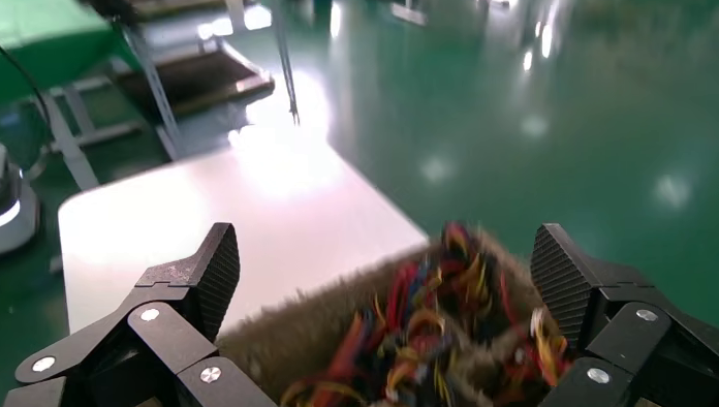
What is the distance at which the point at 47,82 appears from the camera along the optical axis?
1224 mm

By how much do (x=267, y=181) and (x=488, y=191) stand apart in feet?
3.90

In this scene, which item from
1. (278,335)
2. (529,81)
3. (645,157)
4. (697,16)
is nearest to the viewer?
(278,335)

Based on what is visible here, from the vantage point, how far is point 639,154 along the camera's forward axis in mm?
2023

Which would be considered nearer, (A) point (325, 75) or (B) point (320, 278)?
(B) point (320, 278)

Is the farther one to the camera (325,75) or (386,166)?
(325,75)

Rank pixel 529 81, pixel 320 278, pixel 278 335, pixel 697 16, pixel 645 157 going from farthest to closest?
1. pixel 697 16
2. pixel 529 81
3. pixel 645 157
4. pixel 320 278
5. pixel 278 335

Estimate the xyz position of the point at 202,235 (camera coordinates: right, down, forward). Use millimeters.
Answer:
(-290, 59, 831)

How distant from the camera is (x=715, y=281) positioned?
1.46 meters

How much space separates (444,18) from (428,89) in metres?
1.23

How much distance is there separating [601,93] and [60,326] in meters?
2.71

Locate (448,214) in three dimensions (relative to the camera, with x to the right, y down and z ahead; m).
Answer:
(0.354, 0.044, 1.793)

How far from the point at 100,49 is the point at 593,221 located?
174.9 cm

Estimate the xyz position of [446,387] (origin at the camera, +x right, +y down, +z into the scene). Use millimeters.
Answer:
(61, 130, 315)

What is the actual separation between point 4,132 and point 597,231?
10.107 feet

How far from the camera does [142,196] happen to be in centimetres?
93.9

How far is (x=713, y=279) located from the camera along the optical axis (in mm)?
1466

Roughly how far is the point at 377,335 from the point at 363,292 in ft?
0.12

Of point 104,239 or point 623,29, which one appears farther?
point 623,29

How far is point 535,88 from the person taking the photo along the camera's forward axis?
2.56 meters

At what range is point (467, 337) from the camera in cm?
39.9

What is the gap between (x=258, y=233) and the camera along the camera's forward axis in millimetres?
824

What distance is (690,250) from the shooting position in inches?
61.82
